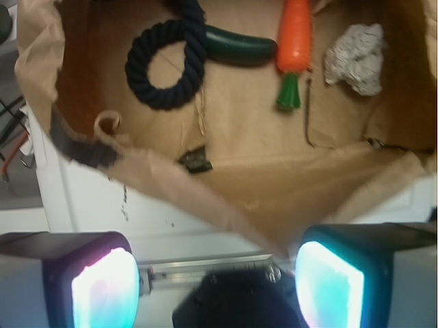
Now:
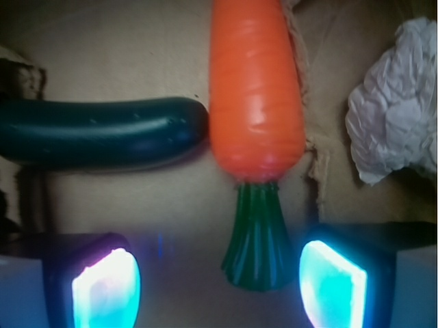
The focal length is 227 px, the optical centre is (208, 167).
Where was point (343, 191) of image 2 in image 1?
[319, 87]
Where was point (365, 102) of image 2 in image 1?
[331, 51]
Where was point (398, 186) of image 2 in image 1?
[341, 90]
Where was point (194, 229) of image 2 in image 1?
[260, 94]
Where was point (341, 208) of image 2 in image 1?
[318, 93]
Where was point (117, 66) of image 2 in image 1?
[238, 21]
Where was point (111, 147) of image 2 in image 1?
[246, 50]
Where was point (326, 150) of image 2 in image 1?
[316, 70]
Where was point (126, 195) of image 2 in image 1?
[235, 76]
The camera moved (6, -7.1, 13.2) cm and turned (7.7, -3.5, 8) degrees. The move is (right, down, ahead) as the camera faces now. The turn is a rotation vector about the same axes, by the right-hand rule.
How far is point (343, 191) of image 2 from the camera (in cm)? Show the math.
Same point in image 1: (319, 87)
Lens distortion: too large to triangulate
Depth: about 8.0 cm
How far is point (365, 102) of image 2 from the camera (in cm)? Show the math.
Same point in image 1: (331, 51)
Lens distortion: too large to triangulate
Depth: about 6.4 cm
